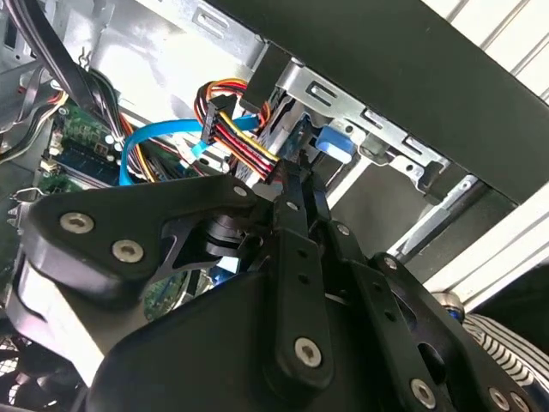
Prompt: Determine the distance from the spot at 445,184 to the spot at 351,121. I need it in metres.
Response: About 0.052m.

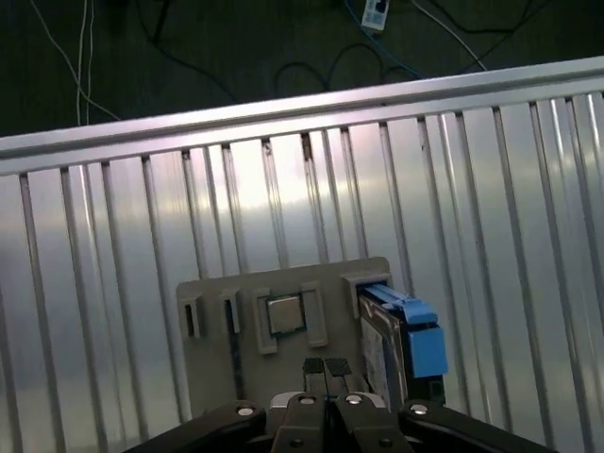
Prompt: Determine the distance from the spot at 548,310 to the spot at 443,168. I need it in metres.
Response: About 0.182m.

